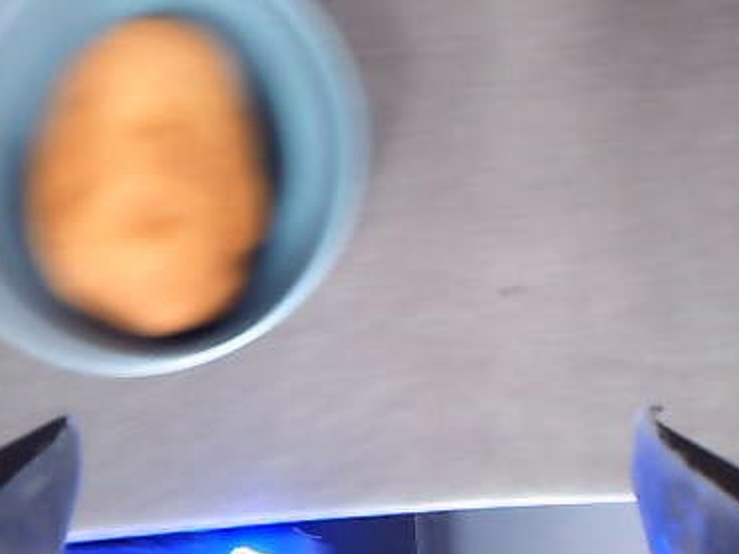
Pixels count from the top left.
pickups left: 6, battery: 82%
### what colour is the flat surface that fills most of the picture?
it's a light grey colour.

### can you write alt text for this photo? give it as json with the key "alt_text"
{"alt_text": "a blurry close-up of a rounded orange-brown item in a blue bowl on a pale surface, with gripper tips at the lower corners"}

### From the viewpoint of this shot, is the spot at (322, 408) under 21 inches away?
yes

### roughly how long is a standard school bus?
a full-size school bus is roughly 11 to 14 metres long.

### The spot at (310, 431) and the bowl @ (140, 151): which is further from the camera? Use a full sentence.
Of the pair the spot at (310, 431) and the bowl @ (140, 151), the one farther out is the spot at (310, 431).

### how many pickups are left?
there are 6 pickups left.

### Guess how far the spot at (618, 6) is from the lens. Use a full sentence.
The spot at (618, 6) is at a depth of 11.9 inches.

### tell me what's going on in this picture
a gripper is over a pale surface, with a blue bowl holding a lumpy orange-brown item at the upper left.

